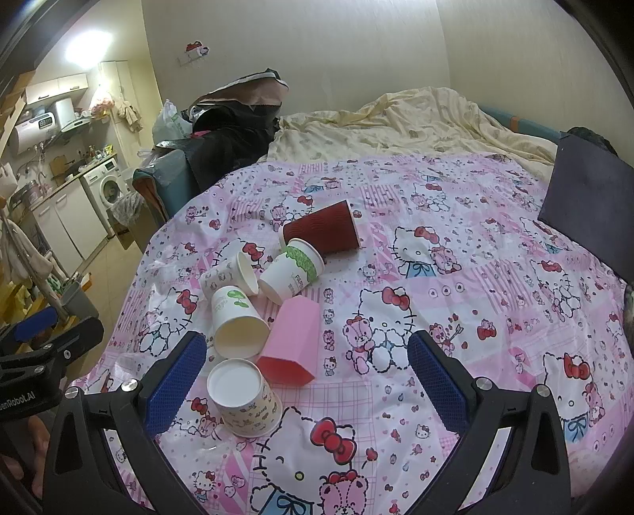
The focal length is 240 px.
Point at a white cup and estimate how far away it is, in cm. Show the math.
Location: (298, 265)
Endpoints: (270, 299), (313, 248)
Size in pixels = √((313 - 270)² + (299 - 248)²) = 67 px
True size ≈ 9.4 cm
Depth = focal length · true size / size in pixels = 240 · 9.4 / 67 = 33.7 cm
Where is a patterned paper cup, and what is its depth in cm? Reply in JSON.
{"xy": [249, 408], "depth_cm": 18.2}
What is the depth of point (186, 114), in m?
1.11
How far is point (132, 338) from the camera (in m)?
0.32
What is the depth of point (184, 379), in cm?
8.5
